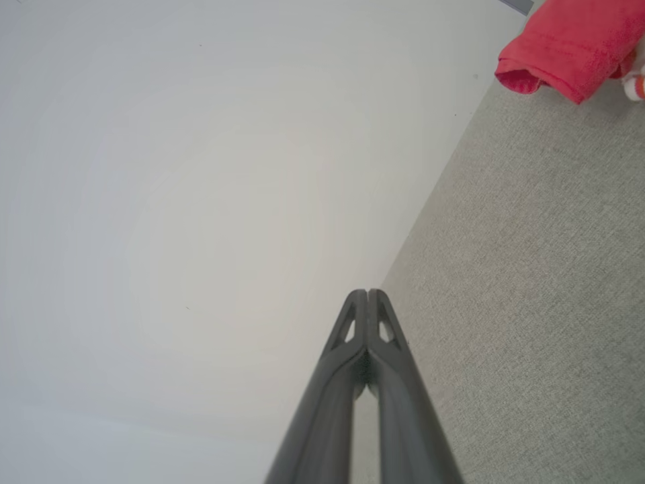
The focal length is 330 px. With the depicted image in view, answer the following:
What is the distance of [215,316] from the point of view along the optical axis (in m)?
0.687

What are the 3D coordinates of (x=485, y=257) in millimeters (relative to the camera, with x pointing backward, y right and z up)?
(-236, 122, -11)

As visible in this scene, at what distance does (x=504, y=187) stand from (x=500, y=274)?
0.236 feet

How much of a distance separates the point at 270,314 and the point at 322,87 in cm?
42.6

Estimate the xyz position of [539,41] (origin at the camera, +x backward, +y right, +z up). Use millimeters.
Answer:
(-165, 119, 111)

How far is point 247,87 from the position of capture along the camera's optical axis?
0.514 meters

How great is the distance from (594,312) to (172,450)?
1.002 meters

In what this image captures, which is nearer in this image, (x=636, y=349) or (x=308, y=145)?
(x=636, y=349)

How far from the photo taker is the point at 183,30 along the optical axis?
1.546 feet

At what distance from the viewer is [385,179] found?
598mm

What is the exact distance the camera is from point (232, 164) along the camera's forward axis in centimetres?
57.1

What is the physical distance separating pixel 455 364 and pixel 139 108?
21.27 inches

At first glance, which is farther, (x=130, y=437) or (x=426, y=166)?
(x=130, y=437)

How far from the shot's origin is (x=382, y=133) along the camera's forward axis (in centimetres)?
55.7

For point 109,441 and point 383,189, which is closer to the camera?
point 383,189

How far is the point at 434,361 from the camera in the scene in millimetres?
263

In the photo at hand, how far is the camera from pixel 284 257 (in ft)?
2.065
